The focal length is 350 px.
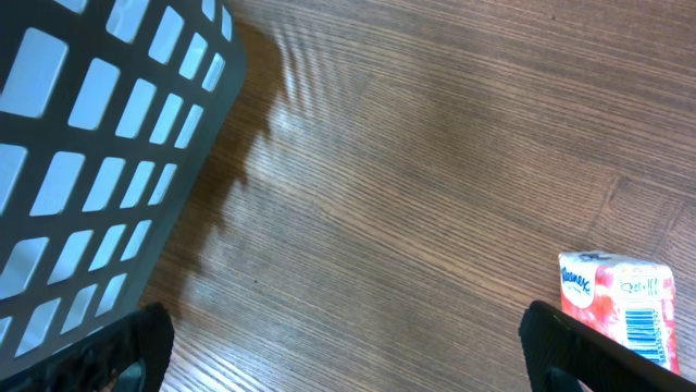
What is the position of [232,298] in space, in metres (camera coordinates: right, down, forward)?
(-0.082, 0.072, 0.249)

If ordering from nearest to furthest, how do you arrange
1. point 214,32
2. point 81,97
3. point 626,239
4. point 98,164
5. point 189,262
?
point 81,97 < point 98,164 < point 214,32 < point 626,239 < point 189,262

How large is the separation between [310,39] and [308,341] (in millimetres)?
208

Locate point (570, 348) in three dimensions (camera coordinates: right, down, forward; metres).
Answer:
(0.048, 0.033, 0.075)

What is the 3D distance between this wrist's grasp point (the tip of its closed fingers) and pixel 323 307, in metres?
0.150

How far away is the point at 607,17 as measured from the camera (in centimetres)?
21.5

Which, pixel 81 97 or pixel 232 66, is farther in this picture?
pixel 232 66

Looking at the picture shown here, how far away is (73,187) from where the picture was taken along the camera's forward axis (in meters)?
0.139

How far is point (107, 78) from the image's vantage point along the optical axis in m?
0.132

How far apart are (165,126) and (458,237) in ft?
0.592

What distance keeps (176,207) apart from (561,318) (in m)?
0.234

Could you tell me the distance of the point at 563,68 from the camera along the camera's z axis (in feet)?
0.715

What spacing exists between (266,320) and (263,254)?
46 mm

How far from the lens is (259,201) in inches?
9.75

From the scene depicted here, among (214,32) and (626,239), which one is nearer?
(214,32)

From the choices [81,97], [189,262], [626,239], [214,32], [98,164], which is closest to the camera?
[81,97]

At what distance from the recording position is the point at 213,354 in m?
0.250

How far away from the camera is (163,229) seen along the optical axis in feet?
0.784

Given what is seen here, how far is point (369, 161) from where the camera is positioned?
0.774ft

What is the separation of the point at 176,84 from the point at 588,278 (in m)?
0.228

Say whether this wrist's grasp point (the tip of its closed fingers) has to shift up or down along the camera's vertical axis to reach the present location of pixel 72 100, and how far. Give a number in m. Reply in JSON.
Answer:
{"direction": "up", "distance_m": 0.067}

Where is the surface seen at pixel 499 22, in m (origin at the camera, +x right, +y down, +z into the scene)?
(0.097, -0.112, 0.225)

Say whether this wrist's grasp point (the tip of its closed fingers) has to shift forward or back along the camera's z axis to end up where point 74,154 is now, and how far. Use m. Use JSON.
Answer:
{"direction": "forward", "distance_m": 0.037}

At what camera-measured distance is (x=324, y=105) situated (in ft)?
0.795

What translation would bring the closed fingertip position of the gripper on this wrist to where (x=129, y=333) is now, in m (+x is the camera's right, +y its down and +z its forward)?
(-0.048, -0.003, -0.017)

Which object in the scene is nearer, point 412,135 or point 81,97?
point 81,97

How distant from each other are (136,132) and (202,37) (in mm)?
59
